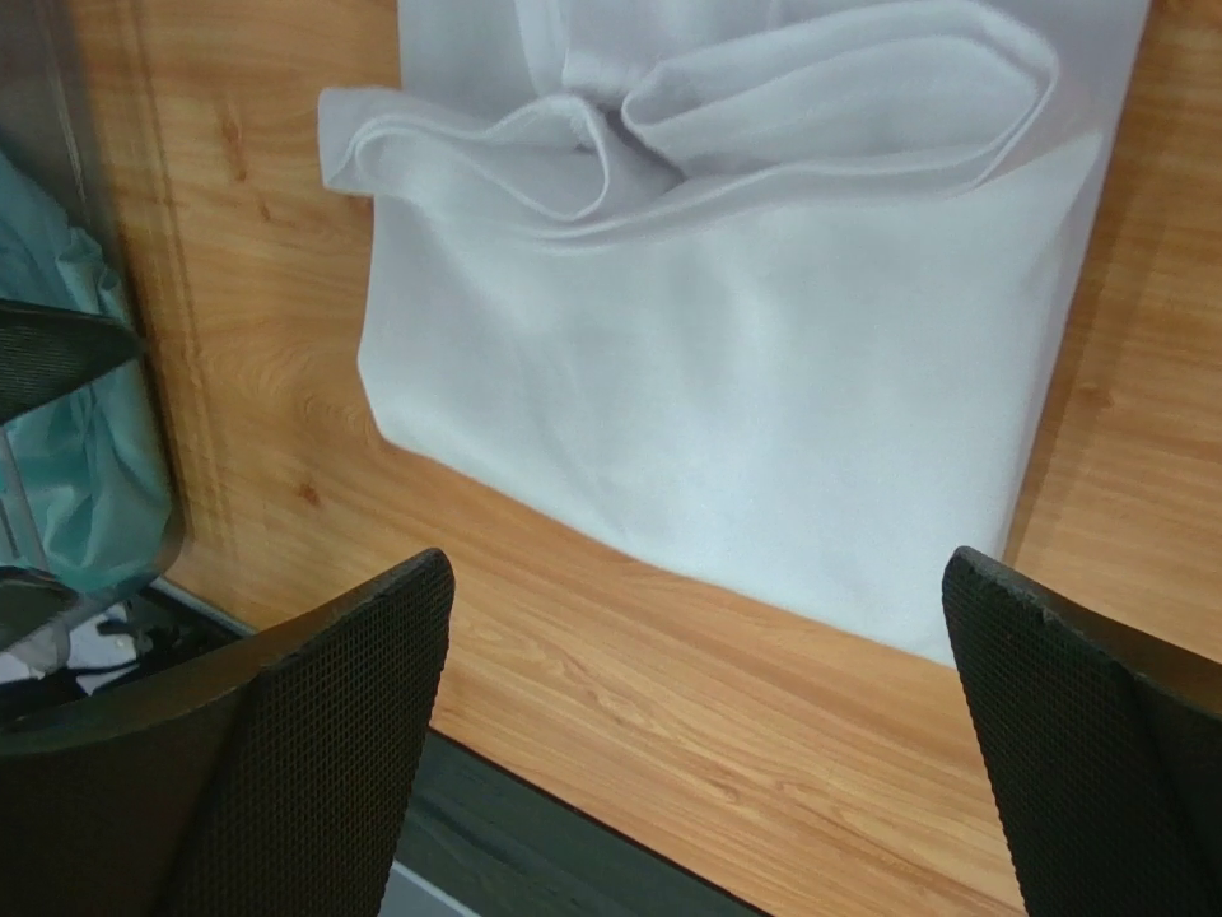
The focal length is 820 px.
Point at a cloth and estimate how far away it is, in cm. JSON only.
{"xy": [736, 201], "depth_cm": 22.0}
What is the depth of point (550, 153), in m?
0.228
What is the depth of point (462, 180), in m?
0.238
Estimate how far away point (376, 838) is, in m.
0.113
